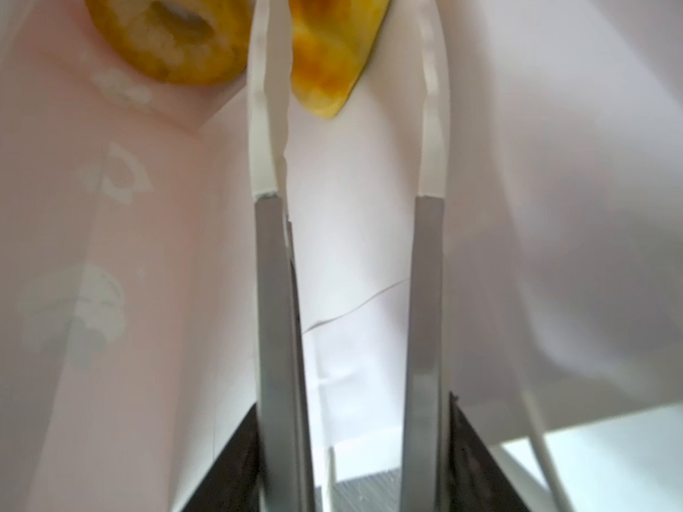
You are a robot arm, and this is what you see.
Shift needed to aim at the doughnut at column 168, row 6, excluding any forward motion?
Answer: left by 3.9 in, then up by 3.4 in
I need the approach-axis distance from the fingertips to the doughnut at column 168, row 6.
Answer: 6.5 in
